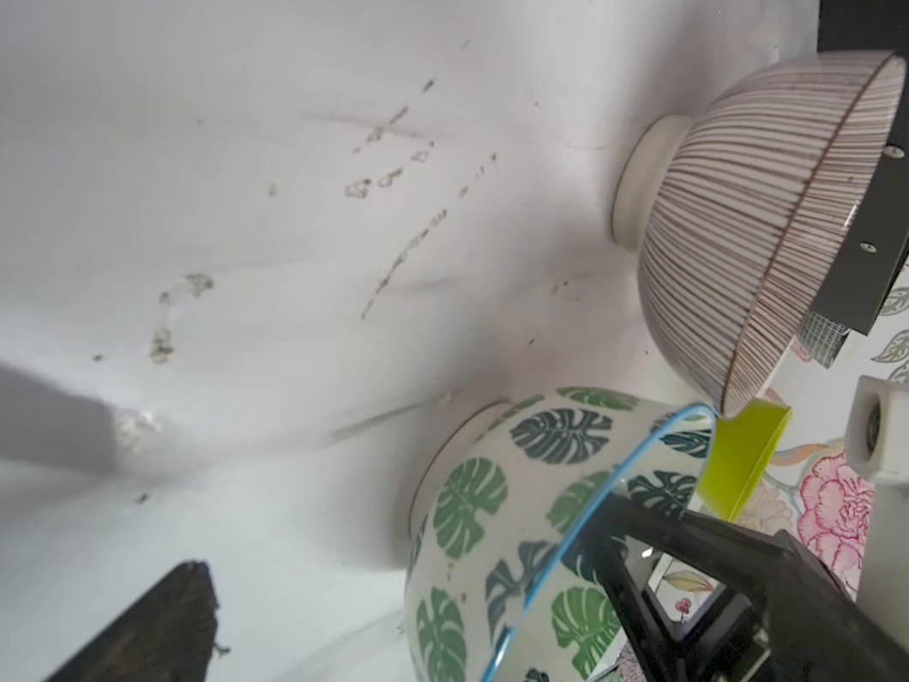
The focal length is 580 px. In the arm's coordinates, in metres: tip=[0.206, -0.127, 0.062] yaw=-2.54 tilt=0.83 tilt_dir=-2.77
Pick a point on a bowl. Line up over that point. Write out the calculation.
Bowl: pixel (737, 196)
Where the gripper would land: (296, 412)
Gap right in the picture ≈ 0.102 m
Gap up in the picture ≈ 0.026 m
Picture right, in the arm's axes = (cos(yaw), sin(yaw)) = (cos(-2.54), sin(-2.54)) = (-0.824, -0.566)
Picture up, in the arm's axes = (-sin(yaw), cos(yaw)) = (0.566, -0.824)
Move = gap right · picture right + gap up · picture up = 0.102 · (-0.824, -0.566) + 0.026 · (0.566, -0.824) = (-0.069, -0.079) m
Goal = tip + move = (0.206, -0.127) + (-0.069, -0.079) = (0.137, -0.206) m
Distance to move = √((-0.069)² + (-0.079)²) = 0.105 m
Lined up already (within 0.02 m)? 0.105 ≥ 0.02, so no
